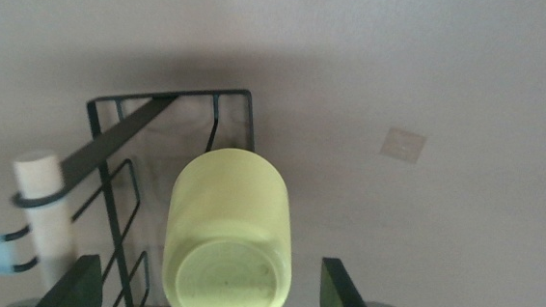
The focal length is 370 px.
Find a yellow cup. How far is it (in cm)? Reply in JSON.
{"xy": [229, 235], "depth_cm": 15.2}
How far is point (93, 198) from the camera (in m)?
0.292
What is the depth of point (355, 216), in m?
0.310
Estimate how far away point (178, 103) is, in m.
0.295
